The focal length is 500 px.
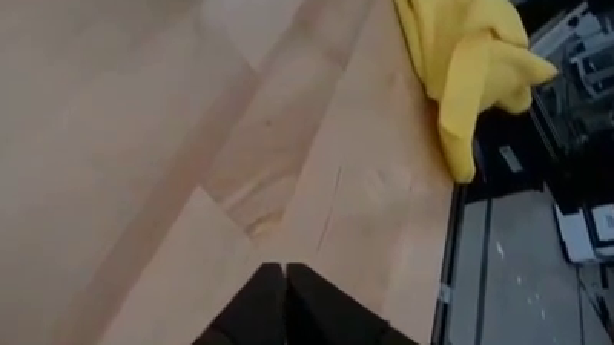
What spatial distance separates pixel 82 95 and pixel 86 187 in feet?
0.11

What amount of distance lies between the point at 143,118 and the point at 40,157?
0.05 meters

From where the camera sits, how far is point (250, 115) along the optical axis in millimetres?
248

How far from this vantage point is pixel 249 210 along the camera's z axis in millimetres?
228

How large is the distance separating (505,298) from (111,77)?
2.65 metres

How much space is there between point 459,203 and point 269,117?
0.772 feet

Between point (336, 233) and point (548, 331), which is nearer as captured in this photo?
point (336, 233)

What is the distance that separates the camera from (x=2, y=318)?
13.1 cm

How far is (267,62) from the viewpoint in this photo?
0.892 ft

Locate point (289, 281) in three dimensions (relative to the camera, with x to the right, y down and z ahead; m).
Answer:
(-0.003, 0.020, 0.092)

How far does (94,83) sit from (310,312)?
13.9 centimetres

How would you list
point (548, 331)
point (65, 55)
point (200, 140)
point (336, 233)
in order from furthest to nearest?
point (548, 331)
point (336, 233)
point (200, 140)
point (65, 55)

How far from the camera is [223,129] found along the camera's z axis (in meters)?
0.23

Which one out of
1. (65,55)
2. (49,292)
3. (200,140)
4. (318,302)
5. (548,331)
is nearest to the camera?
(318,302)

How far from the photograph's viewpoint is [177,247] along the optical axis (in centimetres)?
18.9

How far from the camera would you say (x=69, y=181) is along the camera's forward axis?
0.524ft

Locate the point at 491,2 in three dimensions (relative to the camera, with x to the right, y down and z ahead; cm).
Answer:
(15.5, -14.4, 45.3)

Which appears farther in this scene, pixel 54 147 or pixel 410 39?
pixel 410 39

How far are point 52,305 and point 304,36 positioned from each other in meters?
0.22

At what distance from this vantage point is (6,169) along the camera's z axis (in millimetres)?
144

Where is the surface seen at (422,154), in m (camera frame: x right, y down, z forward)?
(0.088, -0.014, 0.402)

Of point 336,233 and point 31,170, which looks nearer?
point 31,170

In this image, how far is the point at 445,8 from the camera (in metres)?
0.44
